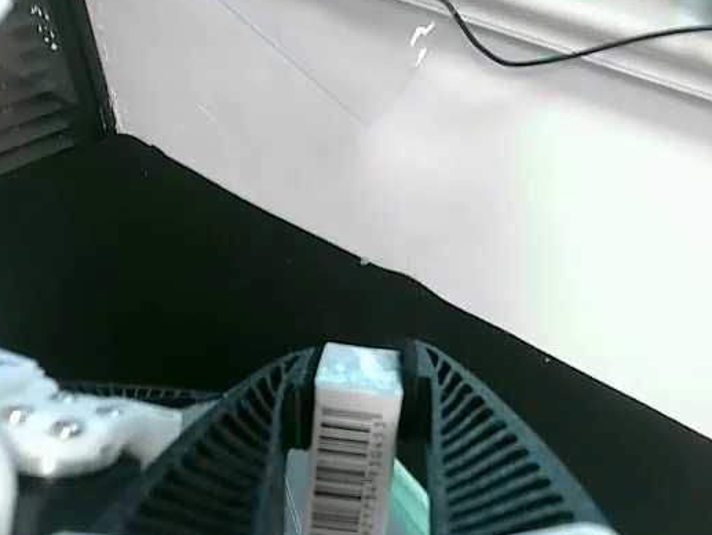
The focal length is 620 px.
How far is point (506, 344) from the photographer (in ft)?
1.623

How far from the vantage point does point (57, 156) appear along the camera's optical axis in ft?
2.092

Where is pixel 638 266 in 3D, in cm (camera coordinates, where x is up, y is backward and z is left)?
(0.0, -37.8, -17.6)

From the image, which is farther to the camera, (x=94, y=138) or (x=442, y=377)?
(x=94, y=138)

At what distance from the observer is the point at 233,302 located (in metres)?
0.510

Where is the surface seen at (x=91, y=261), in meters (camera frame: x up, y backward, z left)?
(0.005, -0.533, 0.219)

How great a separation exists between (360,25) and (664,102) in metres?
0.194

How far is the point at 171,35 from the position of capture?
522 mm

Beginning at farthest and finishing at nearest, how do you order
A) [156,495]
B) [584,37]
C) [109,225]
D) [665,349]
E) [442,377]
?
[109,225]
[665,349]
[584,37]
[442,377]
[156,495]

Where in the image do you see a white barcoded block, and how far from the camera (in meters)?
(344, 466), 0.122 meters

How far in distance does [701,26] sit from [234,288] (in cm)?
38.0

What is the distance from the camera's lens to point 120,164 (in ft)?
2.076

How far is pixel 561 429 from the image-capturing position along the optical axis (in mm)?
442

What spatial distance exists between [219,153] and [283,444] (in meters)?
0.503

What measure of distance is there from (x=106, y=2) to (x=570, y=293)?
455 mm

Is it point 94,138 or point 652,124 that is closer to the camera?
point 652,124

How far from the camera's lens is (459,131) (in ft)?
1.323

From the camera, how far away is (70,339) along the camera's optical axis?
18.65 inches
